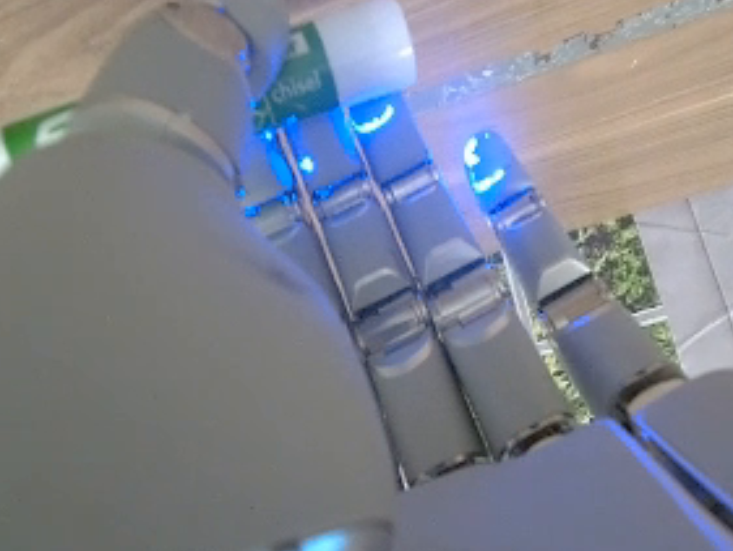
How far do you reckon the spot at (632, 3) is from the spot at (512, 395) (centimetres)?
Straight line: 20.9 cm.

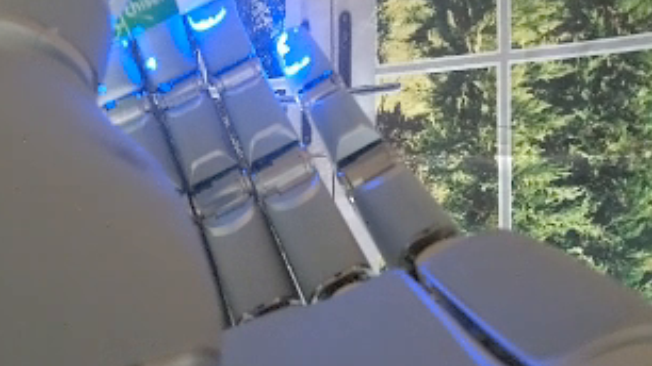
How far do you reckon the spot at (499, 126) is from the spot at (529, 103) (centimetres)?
Straight line: 2.9 cm.

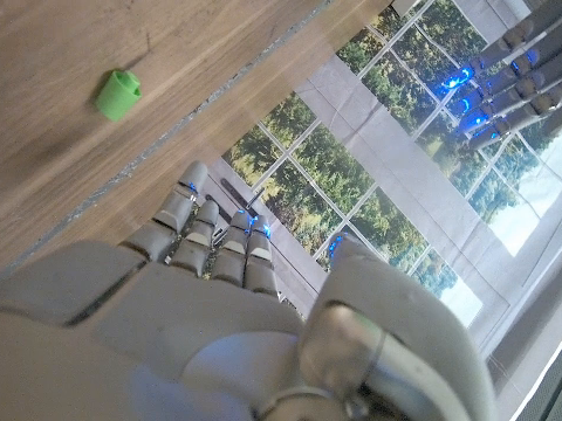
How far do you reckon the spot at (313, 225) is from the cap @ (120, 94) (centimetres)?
Straight line: 47.6 cm.

